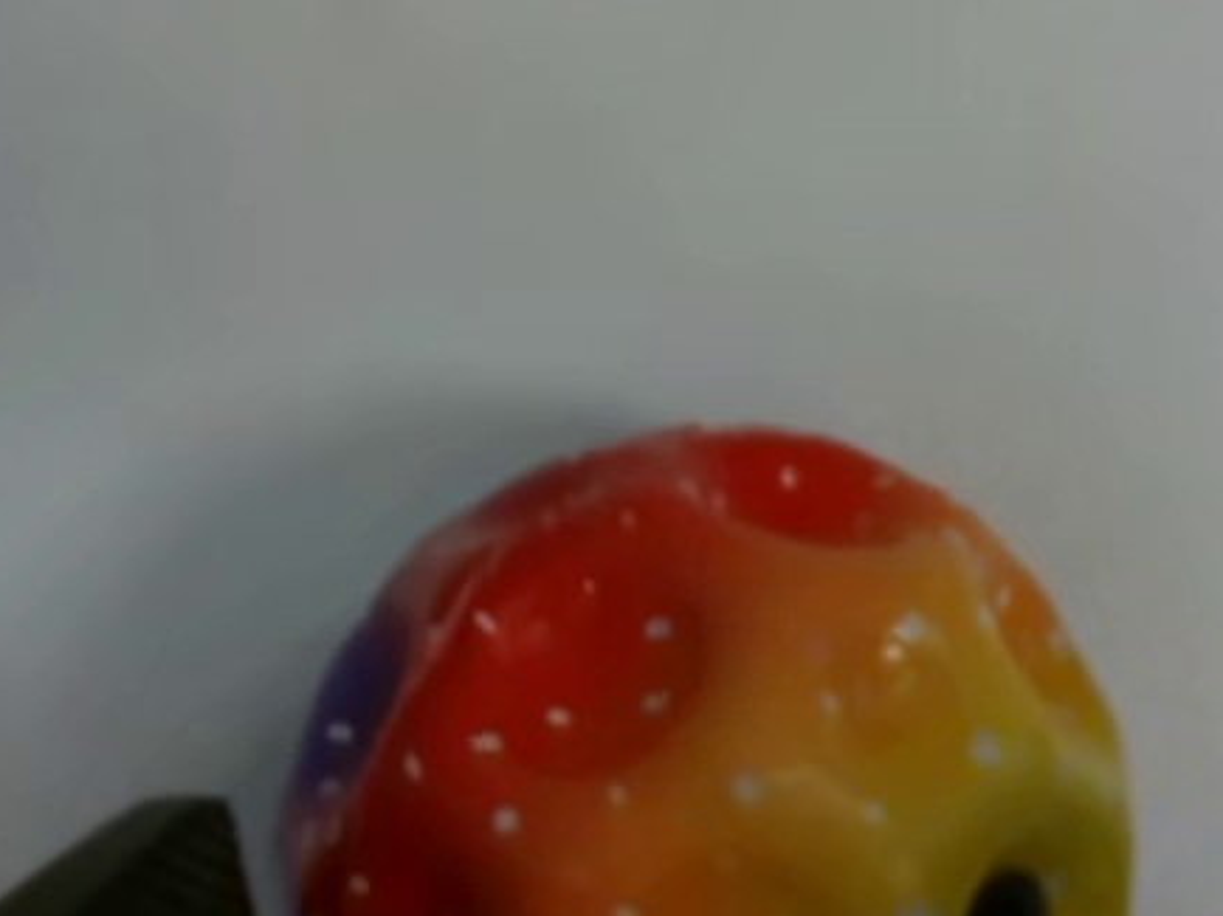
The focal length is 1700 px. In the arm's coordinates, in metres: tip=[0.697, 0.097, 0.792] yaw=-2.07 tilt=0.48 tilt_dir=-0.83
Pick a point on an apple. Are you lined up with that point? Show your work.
Apple: pixel (717, 776)
Spot straight below the gripper: (905, 852)
Gap right in the picture ≈ -0.016 m
Gap up in the picture ≈ 0.010 m
Picture right, in the arm's axes = (cos(yaw), sin(yaw)) = (cos(-2.07), sin(-2.07)) = (-0.479, -0.878)
Picture up, in the arm's axes = (-sin(yaw), cos(yaw)) = (0.878, -0.479)
Move = gap right · picture right + gap up · picture up = -0.016 · (-0.479, -0.878) + 0.010 · (0.878, -0.479) = (0.016, 0.009) m
Target = tip + move = (0.697, 0.097) + (0.016, 0.009) = (0.713, 0.106) m
Length of the move = √(0.016² + 0.009²) = 0.018 m
Lined up (within 0.02 m)? 0.018 < 0.02, so yes
